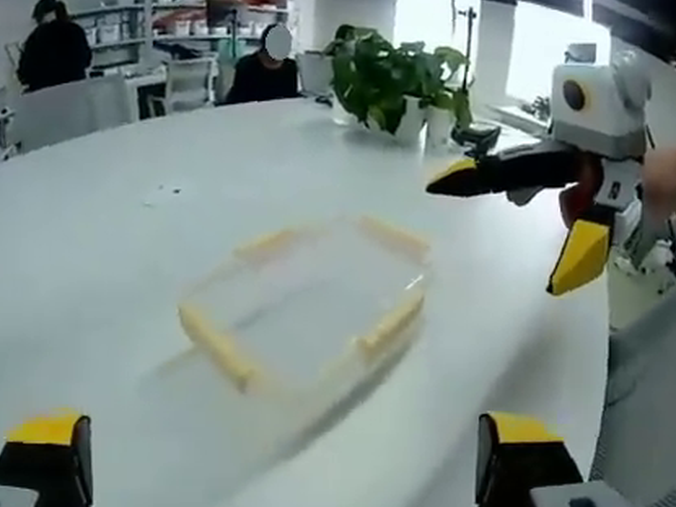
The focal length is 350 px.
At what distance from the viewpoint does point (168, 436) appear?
0.177m

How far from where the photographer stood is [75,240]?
0.334m

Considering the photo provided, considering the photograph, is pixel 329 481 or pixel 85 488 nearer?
pixel 85 488

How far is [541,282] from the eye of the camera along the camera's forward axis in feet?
1.257

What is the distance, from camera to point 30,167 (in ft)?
1.790

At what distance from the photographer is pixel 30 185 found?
45.9 centimetres

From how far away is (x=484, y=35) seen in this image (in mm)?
4218

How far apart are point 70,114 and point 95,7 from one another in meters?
4.697

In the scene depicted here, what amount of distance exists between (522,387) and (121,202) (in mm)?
537

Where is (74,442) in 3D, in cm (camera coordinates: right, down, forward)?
(-7.3, 5.4, 6.5)

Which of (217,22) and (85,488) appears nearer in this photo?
(85,488)

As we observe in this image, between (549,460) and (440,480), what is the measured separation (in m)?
0.141

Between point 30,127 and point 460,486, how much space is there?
1489 millimetres

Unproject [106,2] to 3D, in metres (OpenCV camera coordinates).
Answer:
(-3.349, -3.884, 3.273)

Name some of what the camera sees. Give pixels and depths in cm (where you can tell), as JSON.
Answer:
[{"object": "potted plant", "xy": [401, 77], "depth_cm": 69.9}, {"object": "white table", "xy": [51, 271], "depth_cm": 28.1}, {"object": "clear plastic food container", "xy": [308, 307]}]

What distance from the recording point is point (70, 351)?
0.686 ft

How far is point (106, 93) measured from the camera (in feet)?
3.272

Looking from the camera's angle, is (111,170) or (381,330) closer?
(381,330)
